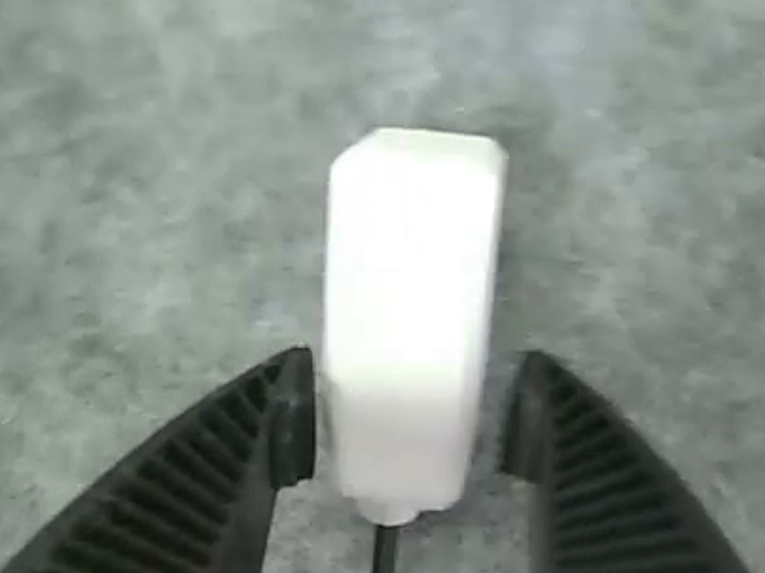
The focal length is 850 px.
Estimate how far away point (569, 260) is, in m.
0.142
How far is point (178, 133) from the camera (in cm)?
13.5
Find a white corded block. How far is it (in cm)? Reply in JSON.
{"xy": [413, 195], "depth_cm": 11.3}
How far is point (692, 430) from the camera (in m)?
0.148
